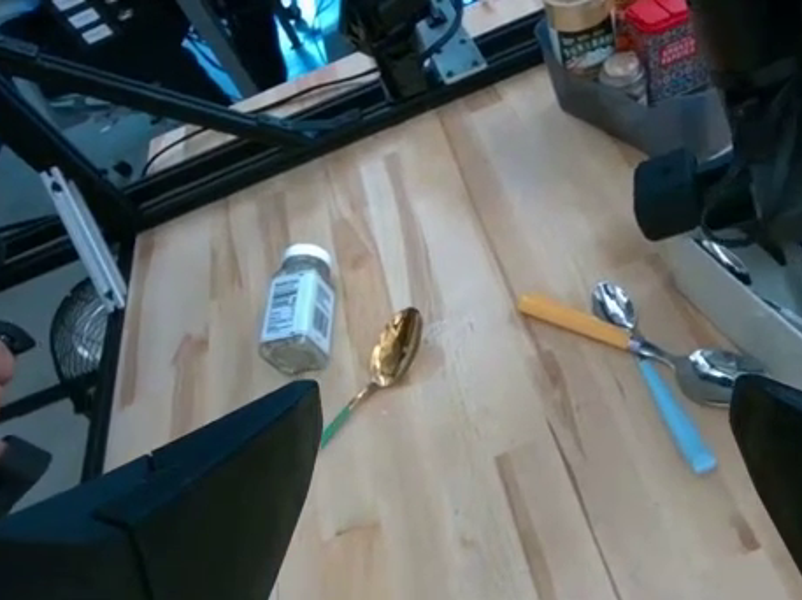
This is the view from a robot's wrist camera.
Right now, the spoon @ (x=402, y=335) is 34.3 cm from the gripper tips.
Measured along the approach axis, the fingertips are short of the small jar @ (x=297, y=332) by 31.8 cm.
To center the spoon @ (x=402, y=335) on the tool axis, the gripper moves 7.7 cm to the left and 11.7 cm down.
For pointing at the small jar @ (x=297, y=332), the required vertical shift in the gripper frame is down.
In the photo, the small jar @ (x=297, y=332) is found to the left of the gripper.
